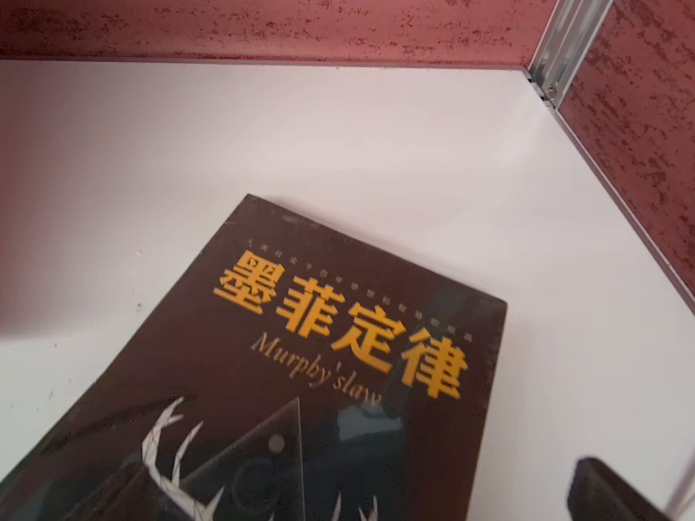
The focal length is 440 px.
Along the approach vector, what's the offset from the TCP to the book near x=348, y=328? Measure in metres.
0.100 m
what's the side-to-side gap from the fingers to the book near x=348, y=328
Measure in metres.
0.005 m to the left
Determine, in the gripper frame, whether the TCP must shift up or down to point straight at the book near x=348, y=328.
down
